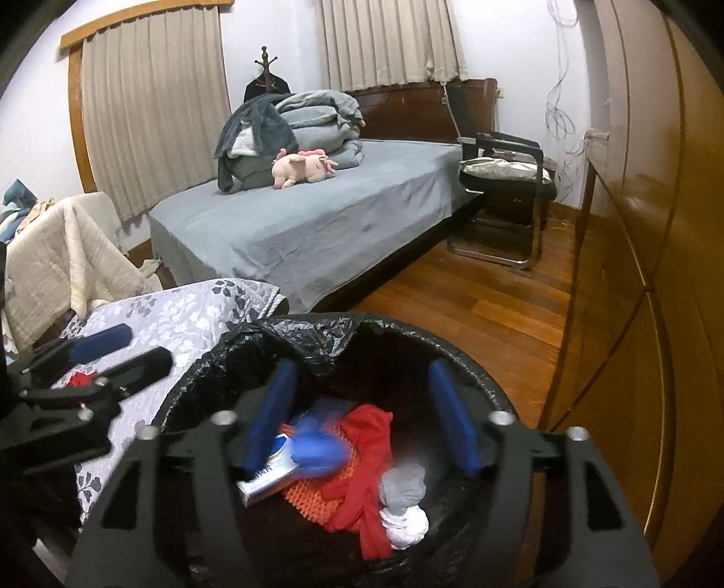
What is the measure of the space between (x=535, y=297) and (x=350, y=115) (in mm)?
1313

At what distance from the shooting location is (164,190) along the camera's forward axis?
192.6cm

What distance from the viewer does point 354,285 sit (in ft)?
3.557

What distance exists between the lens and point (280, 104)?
1203 millimetres

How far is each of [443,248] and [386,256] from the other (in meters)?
0.487

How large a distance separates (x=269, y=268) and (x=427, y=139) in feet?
6.312

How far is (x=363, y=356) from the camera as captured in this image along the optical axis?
0.993 feet

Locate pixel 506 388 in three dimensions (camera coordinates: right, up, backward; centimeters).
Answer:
(45.2, -29.2, -76.2)

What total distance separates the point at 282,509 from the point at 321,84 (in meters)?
3.326

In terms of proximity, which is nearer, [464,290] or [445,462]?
[445,462]

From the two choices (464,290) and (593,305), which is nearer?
(593,305)

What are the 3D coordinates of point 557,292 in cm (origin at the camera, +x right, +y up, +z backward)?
(92.0, 2.0, -108.8)

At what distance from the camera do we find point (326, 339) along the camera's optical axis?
29.7cm

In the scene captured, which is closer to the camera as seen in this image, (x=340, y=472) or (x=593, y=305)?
(x=340, y=472)

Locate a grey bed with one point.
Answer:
(317, 226)

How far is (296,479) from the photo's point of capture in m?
0.254

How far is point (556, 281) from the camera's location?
3.775 feet

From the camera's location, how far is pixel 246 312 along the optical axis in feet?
1.516

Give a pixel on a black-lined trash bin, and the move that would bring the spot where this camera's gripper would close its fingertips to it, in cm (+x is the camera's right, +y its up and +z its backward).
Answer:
(453, 353), offset (8.8, -2.0, -13.4)
